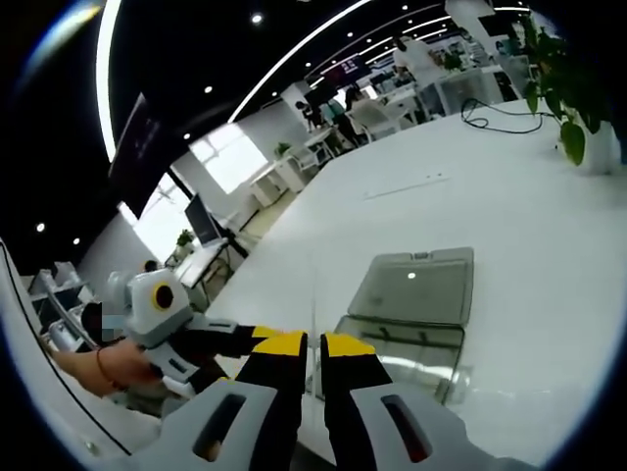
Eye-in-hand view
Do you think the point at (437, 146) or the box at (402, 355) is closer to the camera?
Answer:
box at (402, 355)
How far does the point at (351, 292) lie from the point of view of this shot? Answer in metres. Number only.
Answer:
0.353
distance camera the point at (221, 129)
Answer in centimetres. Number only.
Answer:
466.3
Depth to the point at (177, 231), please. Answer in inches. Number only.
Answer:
155.1
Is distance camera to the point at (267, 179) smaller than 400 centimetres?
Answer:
no
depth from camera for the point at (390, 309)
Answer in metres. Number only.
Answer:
0.248
